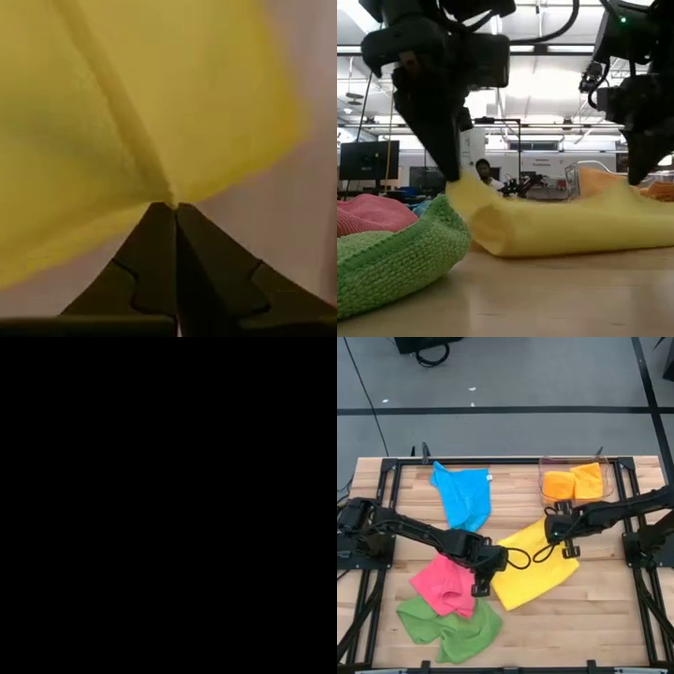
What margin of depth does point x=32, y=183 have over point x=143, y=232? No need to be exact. roughly 6 cm
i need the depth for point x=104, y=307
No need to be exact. roughly 6 cm
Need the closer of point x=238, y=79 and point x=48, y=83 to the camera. point x=48, y=83
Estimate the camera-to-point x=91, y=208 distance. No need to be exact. roughly 16 cm
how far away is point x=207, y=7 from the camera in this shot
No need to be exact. roughly 17 cm
